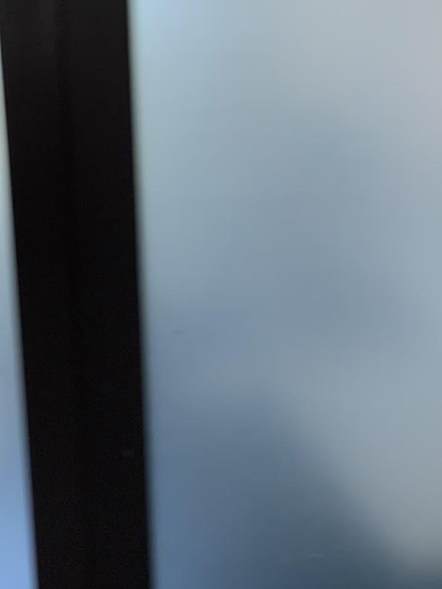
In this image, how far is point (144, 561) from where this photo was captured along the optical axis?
125 cm

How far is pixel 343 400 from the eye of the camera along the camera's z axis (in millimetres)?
1288

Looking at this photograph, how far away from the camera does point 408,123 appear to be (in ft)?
3.99

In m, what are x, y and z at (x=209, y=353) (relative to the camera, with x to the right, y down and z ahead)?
(-0.01, 0.07, 1.24)

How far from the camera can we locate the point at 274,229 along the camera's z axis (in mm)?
1221

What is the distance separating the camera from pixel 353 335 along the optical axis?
127 cm

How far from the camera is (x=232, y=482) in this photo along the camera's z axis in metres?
1.28

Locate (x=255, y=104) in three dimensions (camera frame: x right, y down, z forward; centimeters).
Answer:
(4, -23, 118)

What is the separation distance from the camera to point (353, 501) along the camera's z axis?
1323mm

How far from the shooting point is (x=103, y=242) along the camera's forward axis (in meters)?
1.17

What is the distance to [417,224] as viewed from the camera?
125 centimetres
